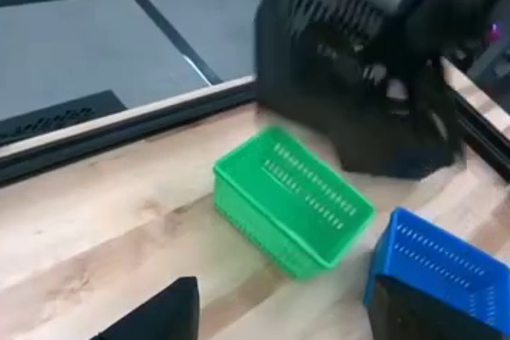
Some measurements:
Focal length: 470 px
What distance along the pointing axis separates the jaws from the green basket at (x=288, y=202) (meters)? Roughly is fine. ~0.43 m
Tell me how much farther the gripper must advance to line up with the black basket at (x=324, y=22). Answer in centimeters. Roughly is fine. ~25 cm
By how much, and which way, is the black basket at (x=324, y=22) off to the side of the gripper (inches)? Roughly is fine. right by 2 in
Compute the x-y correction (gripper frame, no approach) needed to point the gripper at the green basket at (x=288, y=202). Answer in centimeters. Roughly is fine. right by 4 cm and down by 12 cm
